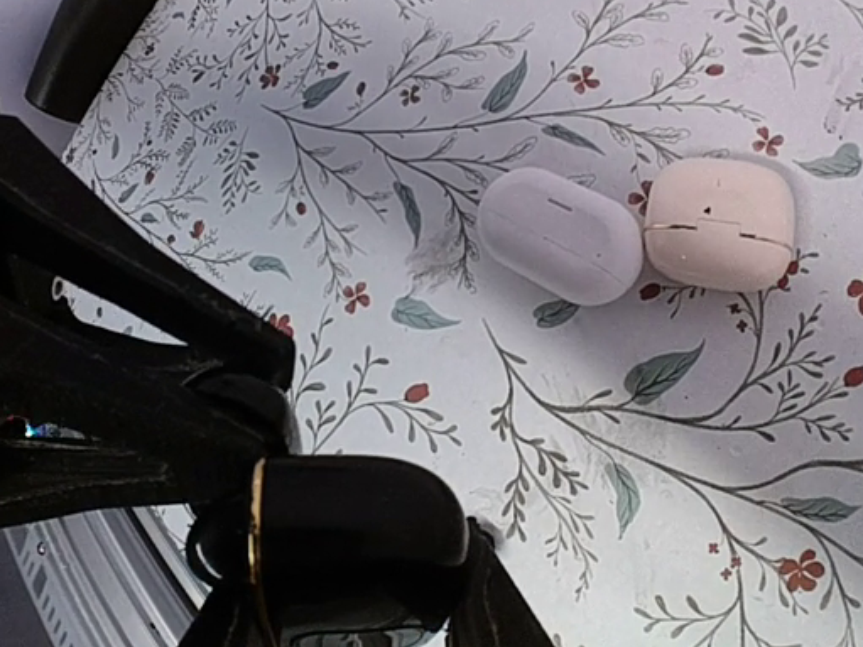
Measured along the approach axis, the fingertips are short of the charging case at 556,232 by 116 mm.
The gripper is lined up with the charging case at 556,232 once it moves 69 mm right and 18 mm up.
